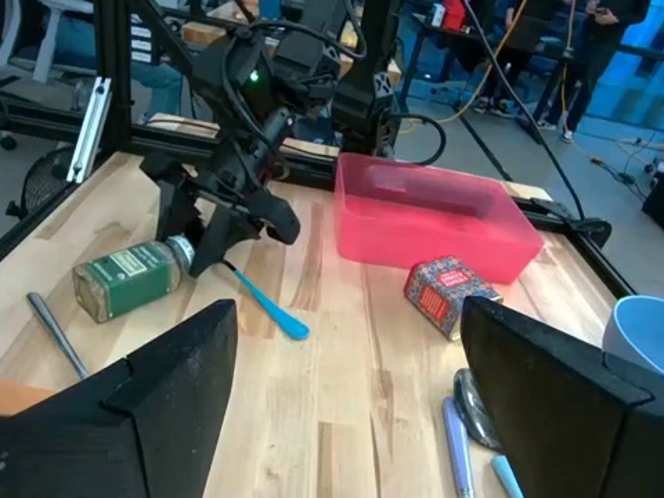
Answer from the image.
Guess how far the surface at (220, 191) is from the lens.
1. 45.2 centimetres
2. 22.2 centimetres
1. 45.2 centimetres
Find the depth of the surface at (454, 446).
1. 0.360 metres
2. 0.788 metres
1. 0.360 metres
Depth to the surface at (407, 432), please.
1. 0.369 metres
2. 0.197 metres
1. 0.369 metres
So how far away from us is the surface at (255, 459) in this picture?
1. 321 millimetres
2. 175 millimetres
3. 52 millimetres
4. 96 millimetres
1. 321 millimetres
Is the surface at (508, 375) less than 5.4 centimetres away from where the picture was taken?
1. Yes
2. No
2. No
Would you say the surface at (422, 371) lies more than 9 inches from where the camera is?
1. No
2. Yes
2. Yes
